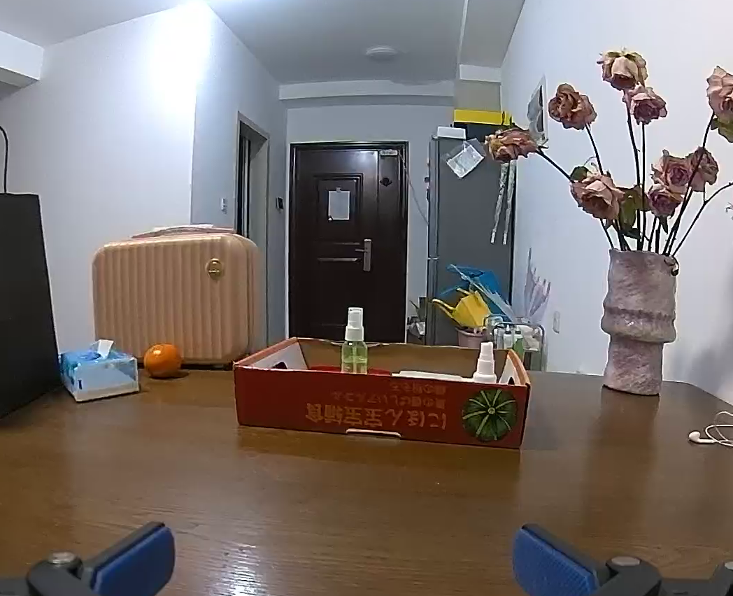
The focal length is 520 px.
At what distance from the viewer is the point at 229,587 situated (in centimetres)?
26.4

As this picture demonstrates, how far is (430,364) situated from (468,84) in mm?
3645

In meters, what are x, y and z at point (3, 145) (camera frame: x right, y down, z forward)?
(-2.632, -1.295, 3.074)

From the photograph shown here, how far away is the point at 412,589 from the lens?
270 millimetres

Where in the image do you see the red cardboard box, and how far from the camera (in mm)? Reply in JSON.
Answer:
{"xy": [380, 408], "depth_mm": 532}

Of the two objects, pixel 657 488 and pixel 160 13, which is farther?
pixel 160 13

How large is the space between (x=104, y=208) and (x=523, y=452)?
3.22 meters

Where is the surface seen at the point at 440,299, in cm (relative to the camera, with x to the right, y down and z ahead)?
(45.8, 0.1, 323.5)

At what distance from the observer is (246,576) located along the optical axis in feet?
0.90

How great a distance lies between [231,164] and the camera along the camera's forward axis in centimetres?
365.7

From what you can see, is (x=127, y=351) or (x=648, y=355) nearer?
(x=648, y=355)

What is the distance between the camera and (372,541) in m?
0.33

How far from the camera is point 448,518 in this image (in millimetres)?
359

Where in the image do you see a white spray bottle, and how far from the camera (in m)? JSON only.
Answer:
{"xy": [485, 362], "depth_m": 0.584}

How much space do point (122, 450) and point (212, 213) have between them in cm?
309.1

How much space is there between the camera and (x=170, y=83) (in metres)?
2.96

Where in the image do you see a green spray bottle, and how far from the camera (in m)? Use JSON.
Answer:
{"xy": [353, 341], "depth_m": 0.632}

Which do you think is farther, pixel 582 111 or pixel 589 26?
pixel 589 26

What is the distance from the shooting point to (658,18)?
1001 mm

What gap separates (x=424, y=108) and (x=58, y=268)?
3.58m
